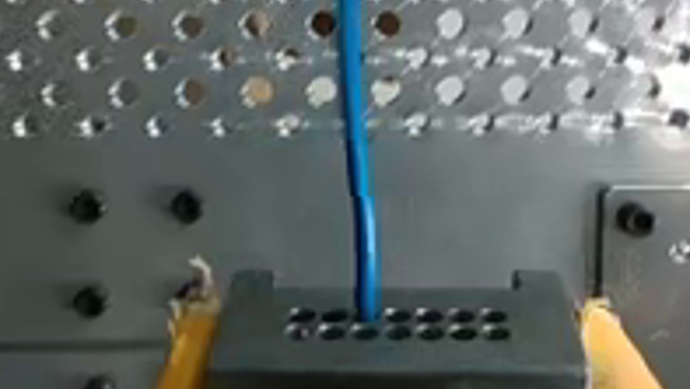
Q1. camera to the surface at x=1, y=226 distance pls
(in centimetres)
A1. roughly 33.0 centimetres

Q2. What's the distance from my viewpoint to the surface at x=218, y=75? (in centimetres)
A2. roughly 32.1 centimetres

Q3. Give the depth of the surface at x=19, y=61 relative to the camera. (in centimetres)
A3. roughly 32.3 centimetres

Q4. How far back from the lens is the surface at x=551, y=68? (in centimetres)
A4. roughly 32.0 centimetres

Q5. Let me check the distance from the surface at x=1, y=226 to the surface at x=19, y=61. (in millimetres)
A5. roughly 51 millimetres

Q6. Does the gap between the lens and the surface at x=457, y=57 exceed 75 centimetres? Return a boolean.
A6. false

